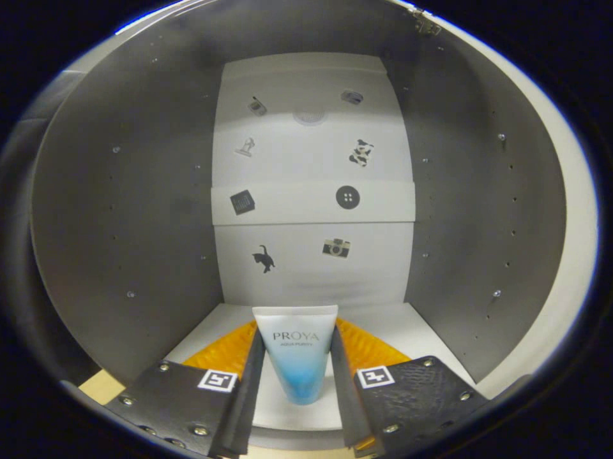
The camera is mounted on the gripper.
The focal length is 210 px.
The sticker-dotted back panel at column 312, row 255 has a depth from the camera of 349 millimeters.
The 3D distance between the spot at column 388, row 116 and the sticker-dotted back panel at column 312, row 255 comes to 340 millimeters.
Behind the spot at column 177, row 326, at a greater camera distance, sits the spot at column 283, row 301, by 149 millimeters.
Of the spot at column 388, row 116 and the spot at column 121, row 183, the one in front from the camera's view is the spot at column 121, row 183.
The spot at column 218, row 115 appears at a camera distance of 327 millimeters.
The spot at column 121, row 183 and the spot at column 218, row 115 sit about 289 millimeters from each other.
